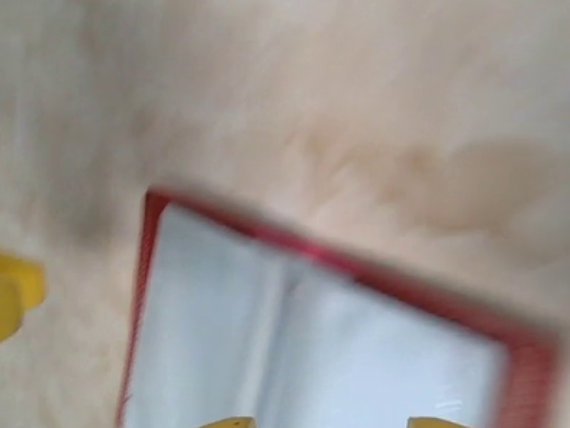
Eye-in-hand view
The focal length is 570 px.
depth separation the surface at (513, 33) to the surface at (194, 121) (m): 0.08
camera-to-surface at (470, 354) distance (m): 0.14
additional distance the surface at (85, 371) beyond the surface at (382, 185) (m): 0.11
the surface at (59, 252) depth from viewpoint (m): 0.29
